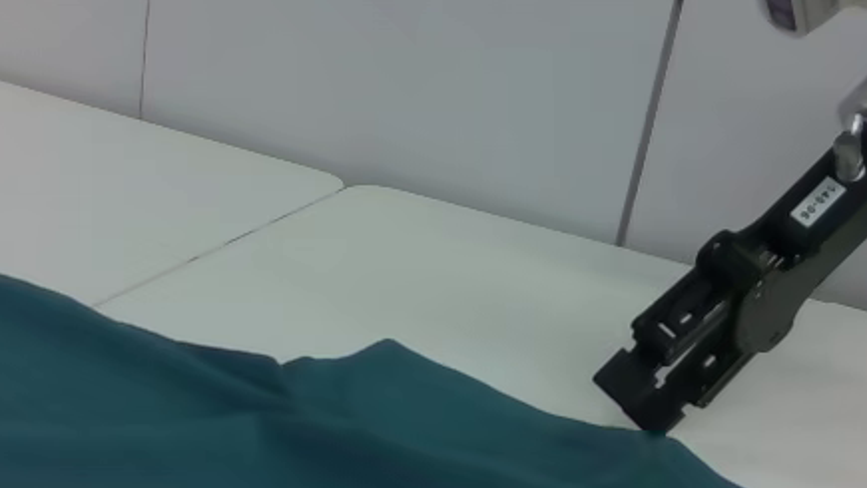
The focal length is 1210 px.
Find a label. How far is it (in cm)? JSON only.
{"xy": [818, 202], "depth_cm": 53.1}
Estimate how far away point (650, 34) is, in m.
0.772
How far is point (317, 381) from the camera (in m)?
0.553
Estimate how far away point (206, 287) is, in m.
0.653
